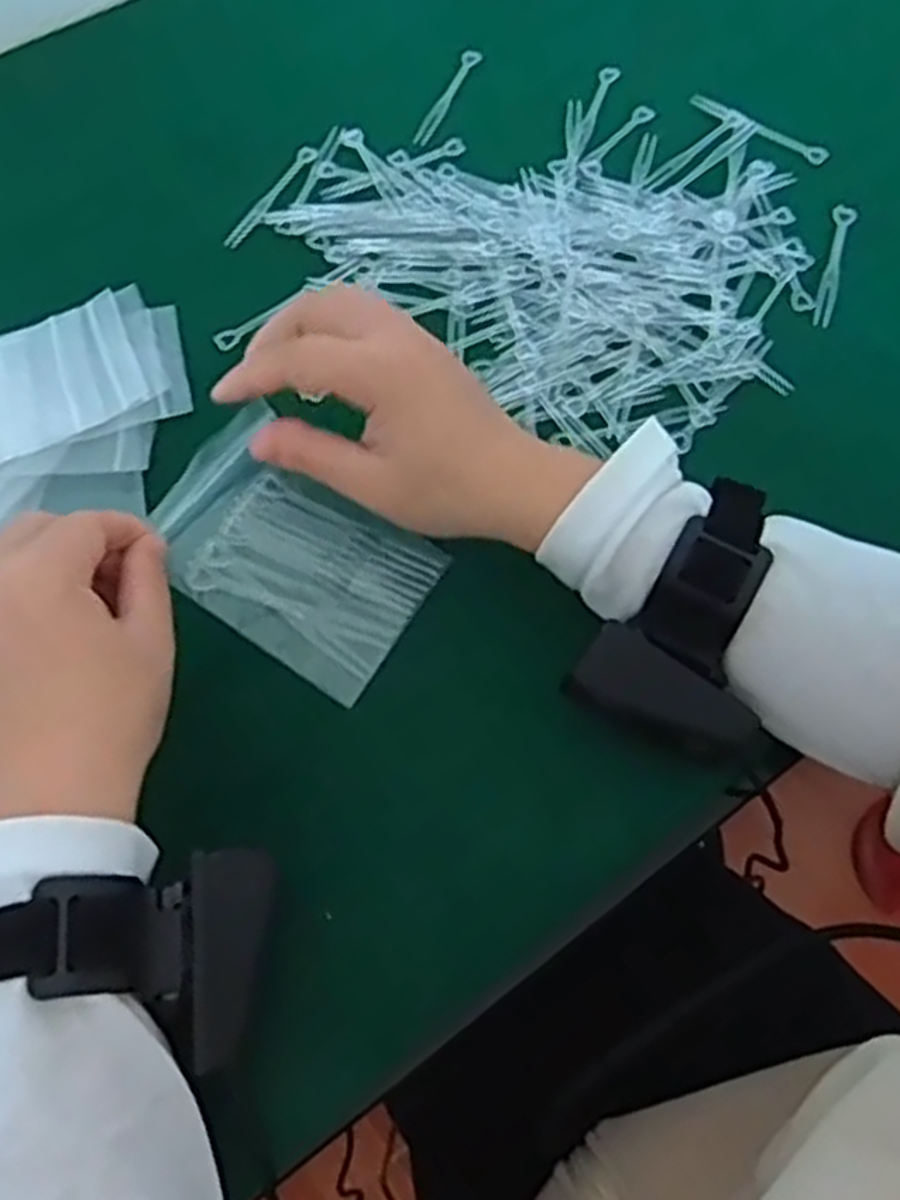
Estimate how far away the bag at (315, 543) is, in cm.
42.3
